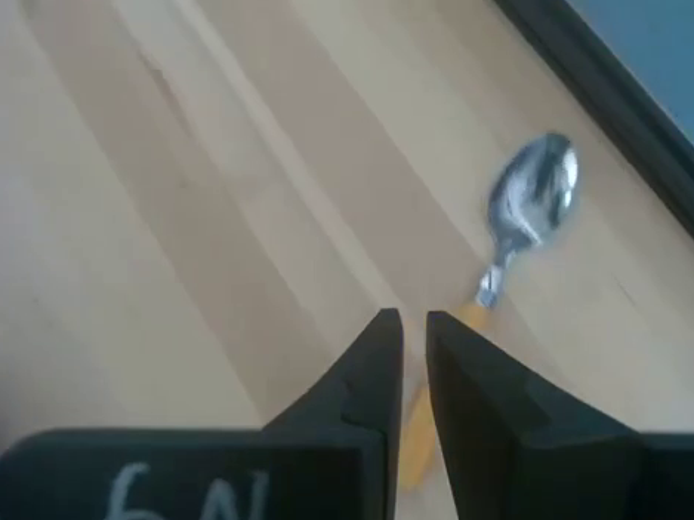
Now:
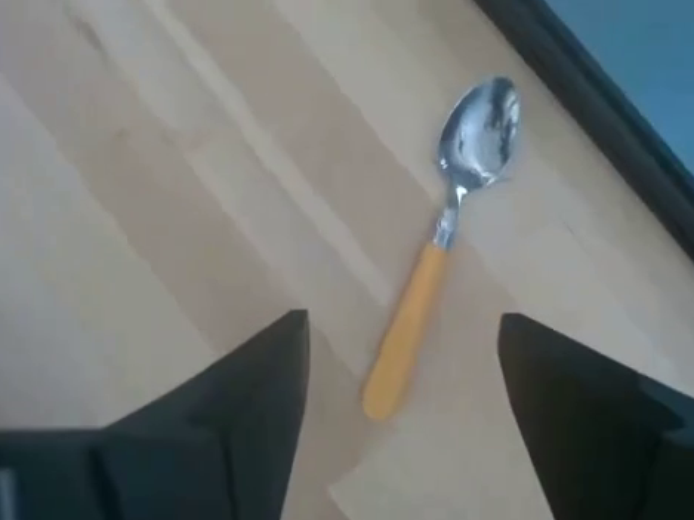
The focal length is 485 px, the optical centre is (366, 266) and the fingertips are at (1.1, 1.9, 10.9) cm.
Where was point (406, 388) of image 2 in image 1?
[430, 463]
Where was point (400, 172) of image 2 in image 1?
[445, 226]
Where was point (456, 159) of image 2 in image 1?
[505, 218]
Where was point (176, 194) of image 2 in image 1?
[227, 241]
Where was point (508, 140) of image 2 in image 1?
[559, 207]
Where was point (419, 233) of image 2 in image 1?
[460, 289]
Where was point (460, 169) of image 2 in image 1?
[509, 228]
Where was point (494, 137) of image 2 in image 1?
[545, 201]
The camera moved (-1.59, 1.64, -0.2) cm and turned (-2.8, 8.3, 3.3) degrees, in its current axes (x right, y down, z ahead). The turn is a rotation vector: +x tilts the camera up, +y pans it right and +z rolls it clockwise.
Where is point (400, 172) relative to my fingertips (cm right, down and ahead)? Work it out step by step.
In image 1: (445, 226)
Lens distortion: small
With the camera's turn undone = (445, 226) rotated by (2.8, -8.3, -3.3) degrees = (371, 200)
Disparity in x = 371 - 400 = -29 px
Pixels from centre = 371 - 366 = 5 px
Depth = (focal length × move right - pixels from centre × move ahead) / disparity = (485 × (-1.59) - 5 × (-0.2)) / (-29) = (-771.15 - (-1)) / (-29) = -770.15 / (-29) = 26.6 cm
Right of the camera = (x - centre x) × depth / focal length = (400 - 366) × 26.6 / 485 = 1.9 cm
Down from the camera = (y - centre y) × depth / focal length = (172 - 266) × 26.6 / 485 = -5.2 cm
From the fingertips = (right, down, depth) - fingertips = (1.9, -5.2, 26.6) - (1.1, 1.9, 10.9) = (0.8, -7.1, 15.7) cm
Is that point where the fingertips would close? no
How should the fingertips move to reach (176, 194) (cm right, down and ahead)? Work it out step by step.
In image 1: (227, 241)
Lens distortion: small
With the camera's turn undone = (227, 241) rotated by (2.8, -8.3, -3.3) degrees = (144, 226)
Disparity in x = 144 - 176 = -32 px
Pixels from centre = 144 - 366 = -222 px
Depth = (focal length × move right - pixels from centre × move ahead) / disparity = (485 × (-1.59) - (-222) × (-0.2)) / (-32) = (-771.15 - 44.4) / (-32) = -815.55 / (-32) = 25.5 cm
Right of the camera = (x - centre x) × depth / focal length = (176 - 366) × 25.5 / 485 = -10.0 cm
Down from the camera = (y - centre y) × depth / focal length = (194 - 266) × 25.5 / 485 = -3.8 cm
From the fingertips = (right, down, depth) - fingertips = (-10.0, -3.8, 25.5) - (1.1, 1.9, 10.9) = (-11.1, -5.7, 14.6) cm
Is that point where the fingertips would close? no
